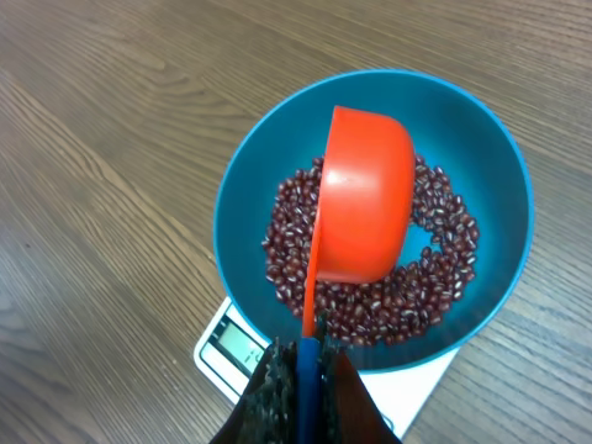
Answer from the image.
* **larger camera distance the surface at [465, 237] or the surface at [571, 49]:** The surface at [571, 49].
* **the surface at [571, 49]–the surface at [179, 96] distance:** 36.1 cm.
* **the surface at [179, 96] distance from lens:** 42.3 cm.
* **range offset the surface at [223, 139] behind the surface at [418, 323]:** 16.2 cm.
